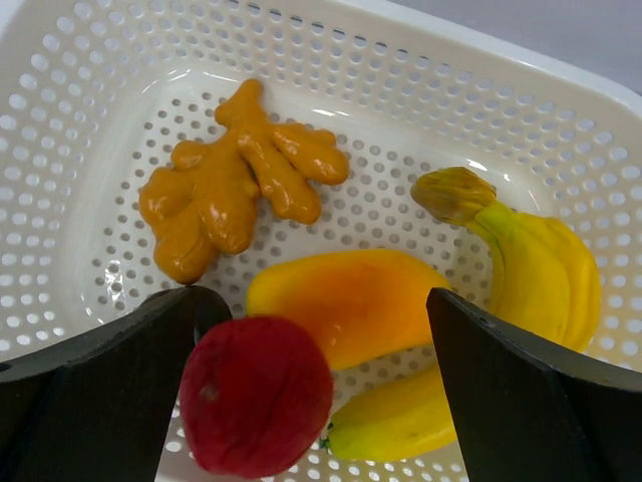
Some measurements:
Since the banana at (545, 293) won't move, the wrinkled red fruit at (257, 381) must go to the right in the image to meet it.
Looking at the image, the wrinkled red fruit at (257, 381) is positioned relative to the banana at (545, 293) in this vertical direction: down.
